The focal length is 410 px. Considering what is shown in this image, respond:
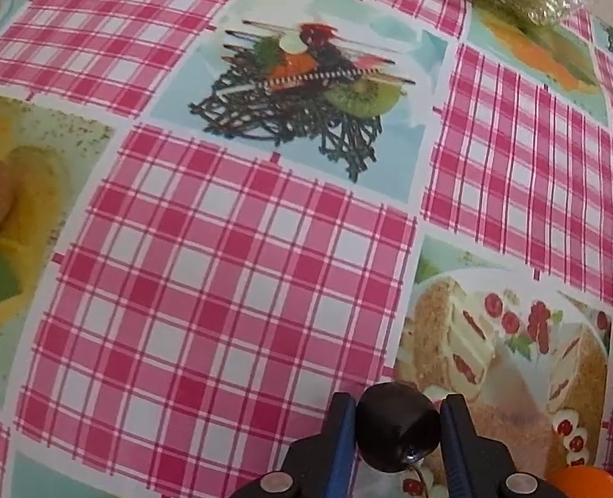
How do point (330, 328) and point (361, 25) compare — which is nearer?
point (330, 328)

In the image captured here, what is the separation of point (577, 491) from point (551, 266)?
108 millimetres

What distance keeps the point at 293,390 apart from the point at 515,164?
0.153 m

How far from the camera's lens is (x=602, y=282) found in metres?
0.175

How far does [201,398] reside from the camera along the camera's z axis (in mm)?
128

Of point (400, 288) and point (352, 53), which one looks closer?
point (400, 288)

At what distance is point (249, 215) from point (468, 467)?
0.366ft

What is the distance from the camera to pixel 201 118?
0.535 feet

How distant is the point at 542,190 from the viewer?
186 mm

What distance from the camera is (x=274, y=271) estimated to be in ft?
0.481

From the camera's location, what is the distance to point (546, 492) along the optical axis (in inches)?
2.38

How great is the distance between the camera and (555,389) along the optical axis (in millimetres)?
149

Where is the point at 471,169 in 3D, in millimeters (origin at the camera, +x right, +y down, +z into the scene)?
(76, -39, 180)

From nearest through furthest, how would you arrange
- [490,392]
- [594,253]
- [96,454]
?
1. [96,454]
2. [490,392]
3. [594,253]

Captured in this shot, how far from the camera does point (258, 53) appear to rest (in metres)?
0.180

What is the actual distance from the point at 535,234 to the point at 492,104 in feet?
0.252

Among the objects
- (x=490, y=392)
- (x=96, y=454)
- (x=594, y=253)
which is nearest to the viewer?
(x=96, y=454)

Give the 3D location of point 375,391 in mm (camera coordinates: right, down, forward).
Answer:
(21, 44, 121)

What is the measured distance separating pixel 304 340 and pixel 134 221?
0.076 metres

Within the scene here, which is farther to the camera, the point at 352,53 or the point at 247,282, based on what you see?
the point at 352,53

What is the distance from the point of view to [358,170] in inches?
6.57

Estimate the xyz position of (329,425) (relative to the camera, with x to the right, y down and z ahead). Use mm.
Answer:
(5, 46, 101)

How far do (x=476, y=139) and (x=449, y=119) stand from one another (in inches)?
0.66
